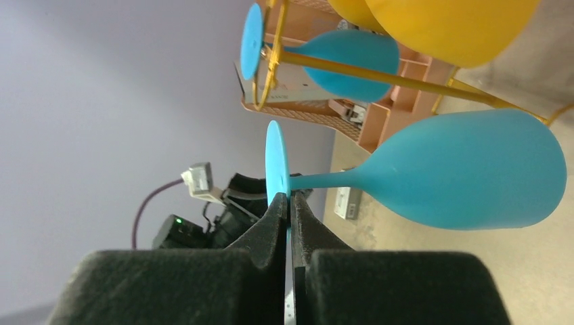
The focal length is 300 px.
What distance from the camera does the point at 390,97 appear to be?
1.731ft

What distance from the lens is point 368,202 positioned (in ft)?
2.171

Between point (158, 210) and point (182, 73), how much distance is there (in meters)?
0.349

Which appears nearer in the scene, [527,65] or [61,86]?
[527,65]

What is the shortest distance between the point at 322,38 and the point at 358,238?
19.13 inches

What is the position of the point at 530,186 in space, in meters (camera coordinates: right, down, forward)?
(0.134, 0.011, 0.164)

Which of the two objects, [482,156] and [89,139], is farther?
[89,139]

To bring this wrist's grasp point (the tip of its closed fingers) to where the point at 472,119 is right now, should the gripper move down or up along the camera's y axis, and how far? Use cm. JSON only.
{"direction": "up", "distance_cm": 4.4}

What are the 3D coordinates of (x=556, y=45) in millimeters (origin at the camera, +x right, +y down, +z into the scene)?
(306, -141, 337)

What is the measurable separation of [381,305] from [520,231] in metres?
0.433

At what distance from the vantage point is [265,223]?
0.329 feet

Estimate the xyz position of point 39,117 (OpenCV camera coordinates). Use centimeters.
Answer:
(-55.8, -11.0, 64.0)

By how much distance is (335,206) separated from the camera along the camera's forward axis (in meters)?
0.729

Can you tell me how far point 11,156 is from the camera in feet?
2.088

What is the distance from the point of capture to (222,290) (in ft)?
0.103

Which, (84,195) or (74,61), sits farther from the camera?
(84,195)

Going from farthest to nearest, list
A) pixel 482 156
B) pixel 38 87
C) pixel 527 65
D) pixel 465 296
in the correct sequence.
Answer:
pixel 38 87 > pixel 527 65 > pixel 482 156 > pixel 465 296

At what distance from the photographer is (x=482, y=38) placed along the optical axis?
0.668 feet

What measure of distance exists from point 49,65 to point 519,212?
842 mm

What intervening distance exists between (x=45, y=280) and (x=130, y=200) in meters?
0.273

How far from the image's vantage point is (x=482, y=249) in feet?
1.321

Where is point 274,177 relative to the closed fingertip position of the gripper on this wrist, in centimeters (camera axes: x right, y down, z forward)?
(-0.9, -0.9, 2.8)

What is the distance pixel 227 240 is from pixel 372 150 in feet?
0.986

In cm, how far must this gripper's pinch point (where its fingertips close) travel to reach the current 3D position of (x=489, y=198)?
11.4

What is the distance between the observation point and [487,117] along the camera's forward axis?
7.05 inches

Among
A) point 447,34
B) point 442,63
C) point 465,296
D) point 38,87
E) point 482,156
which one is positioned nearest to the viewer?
point 465,296

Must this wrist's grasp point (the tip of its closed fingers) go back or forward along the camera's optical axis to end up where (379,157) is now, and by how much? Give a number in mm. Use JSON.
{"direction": "forward", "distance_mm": 29}
